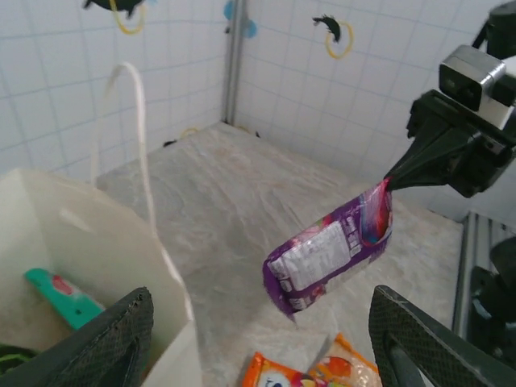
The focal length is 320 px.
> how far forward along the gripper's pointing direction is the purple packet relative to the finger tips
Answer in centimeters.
16.6 centimetres
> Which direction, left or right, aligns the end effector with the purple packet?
Right
